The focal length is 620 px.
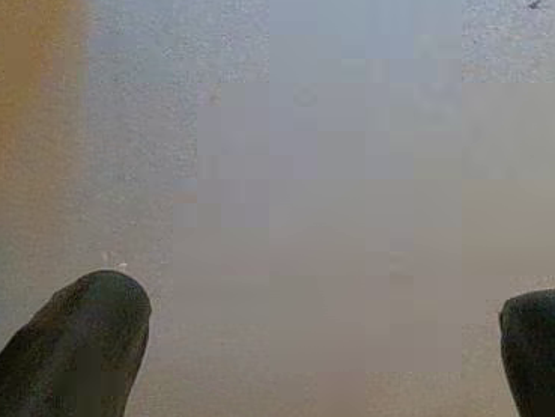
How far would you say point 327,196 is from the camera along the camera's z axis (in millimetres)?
374

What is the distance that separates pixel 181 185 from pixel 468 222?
19.5cm

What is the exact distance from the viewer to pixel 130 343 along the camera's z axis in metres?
0.09

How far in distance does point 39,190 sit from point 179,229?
7.9 centimetres

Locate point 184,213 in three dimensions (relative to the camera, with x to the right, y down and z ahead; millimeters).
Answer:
(-54, 3, 353)

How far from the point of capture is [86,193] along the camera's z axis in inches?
13.09

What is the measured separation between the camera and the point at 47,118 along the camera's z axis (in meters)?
0.31

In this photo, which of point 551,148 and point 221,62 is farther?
point 551,148

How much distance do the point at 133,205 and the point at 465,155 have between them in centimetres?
20.6

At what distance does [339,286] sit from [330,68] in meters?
0.15

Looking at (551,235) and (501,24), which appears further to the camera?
(551,235)

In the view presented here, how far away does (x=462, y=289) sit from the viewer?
43.7 centimetres

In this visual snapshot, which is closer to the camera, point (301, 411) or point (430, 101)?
point (430, 101)

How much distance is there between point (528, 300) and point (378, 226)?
0.30 m

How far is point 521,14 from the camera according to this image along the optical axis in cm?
35.5

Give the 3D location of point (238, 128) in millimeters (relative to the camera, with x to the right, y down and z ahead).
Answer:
(-21, -43, 340)

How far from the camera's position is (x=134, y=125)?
0.32 m

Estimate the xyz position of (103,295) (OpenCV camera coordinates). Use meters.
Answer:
(-0.026, 0.013, 0.091)

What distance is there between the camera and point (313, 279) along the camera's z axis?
1.308 feet

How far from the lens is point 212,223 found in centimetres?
36.1

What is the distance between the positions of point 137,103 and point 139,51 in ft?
0.09
